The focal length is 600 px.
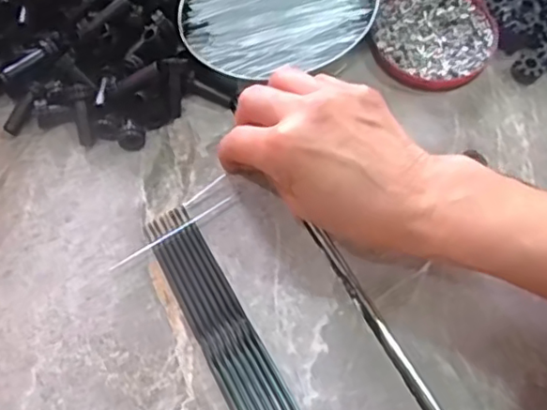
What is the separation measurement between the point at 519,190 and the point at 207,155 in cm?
18.4

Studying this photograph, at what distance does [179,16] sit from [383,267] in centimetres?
21.5

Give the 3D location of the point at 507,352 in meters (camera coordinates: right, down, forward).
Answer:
(0.130, 0.084, 0.355)

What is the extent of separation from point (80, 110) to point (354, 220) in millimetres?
191

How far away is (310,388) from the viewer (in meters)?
0.34

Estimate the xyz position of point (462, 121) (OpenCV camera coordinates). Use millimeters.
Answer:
(121, -54, 412)

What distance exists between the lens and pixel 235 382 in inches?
13.32

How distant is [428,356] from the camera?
35.1 cm

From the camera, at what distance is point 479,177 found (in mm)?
318

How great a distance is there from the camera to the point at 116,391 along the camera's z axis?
332 mm

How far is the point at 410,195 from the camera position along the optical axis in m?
0.31

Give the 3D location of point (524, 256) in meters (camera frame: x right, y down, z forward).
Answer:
(0.117, 0.025, 0.300)

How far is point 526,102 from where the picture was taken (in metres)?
0.42

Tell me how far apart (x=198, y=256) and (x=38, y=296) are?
0.10 meters

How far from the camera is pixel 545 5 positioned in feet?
1.44

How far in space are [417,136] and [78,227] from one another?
23.0 centimetres

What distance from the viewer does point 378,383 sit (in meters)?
0.34

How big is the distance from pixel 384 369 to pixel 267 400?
0.07 m
